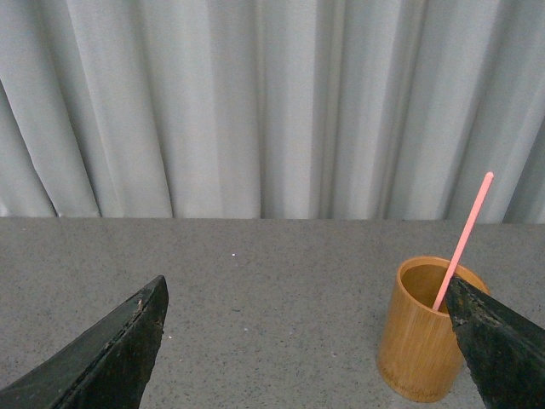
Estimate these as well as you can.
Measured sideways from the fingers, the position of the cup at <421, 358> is 13.2 cm right.
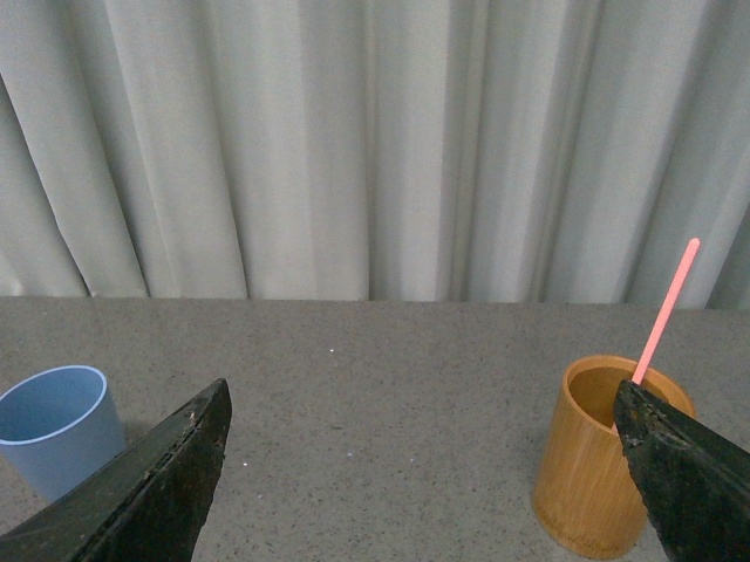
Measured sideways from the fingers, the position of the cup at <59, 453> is 23.1 cm left.
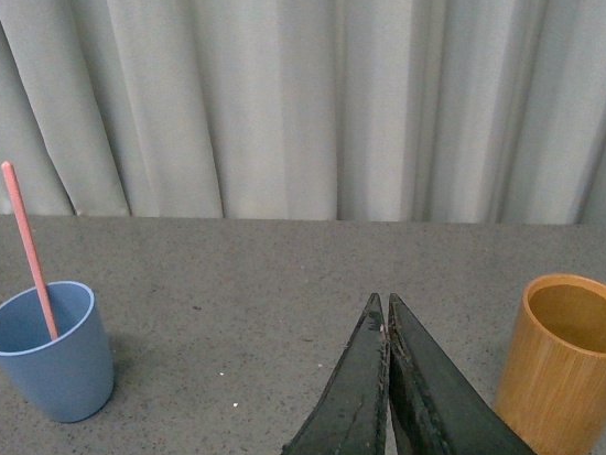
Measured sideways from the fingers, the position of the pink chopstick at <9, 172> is 23.1 cm left.
